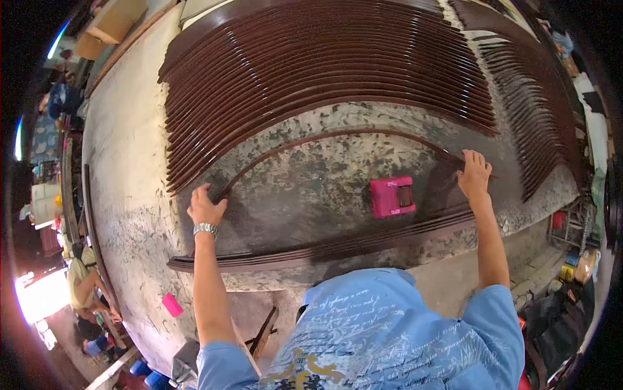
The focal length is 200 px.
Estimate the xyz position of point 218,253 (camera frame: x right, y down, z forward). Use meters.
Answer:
(-0.301, 0.153, 0.557)

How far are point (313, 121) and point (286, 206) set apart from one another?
24.4 cm

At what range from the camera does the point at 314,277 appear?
548 millimetres

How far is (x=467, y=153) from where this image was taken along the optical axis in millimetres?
408

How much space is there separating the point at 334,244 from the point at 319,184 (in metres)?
0.169

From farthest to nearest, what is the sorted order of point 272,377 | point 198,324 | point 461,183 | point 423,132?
1. point 423,132
2. point 461,183
3. point 198,324
4. point 272,377

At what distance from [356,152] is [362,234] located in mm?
221

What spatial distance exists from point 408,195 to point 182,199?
2.280 feet

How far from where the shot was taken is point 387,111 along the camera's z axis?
0.486 meters

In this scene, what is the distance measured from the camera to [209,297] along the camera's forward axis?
326 mm

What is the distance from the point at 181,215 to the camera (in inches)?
22.66

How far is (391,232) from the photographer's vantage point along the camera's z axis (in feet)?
1.723

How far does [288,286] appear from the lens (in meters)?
0.558

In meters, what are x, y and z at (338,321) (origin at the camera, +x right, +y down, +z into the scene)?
(0.040, 0.203, 0.304)

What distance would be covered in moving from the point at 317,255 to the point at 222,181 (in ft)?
1.149

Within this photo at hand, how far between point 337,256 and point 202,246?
1.163 feet

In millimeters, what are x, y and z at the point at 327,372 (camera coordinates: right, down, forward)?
(15, 207, 181)

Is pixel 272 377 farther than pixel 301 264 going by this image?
No

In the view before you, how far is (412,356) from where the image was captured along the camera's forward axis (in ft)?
0.569

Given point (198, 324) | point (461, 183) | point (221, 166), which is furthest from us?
point (221, 166)

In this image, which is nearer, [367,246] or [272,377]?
[272,377]

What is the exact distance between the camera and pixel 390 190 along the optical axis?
0.489 meters
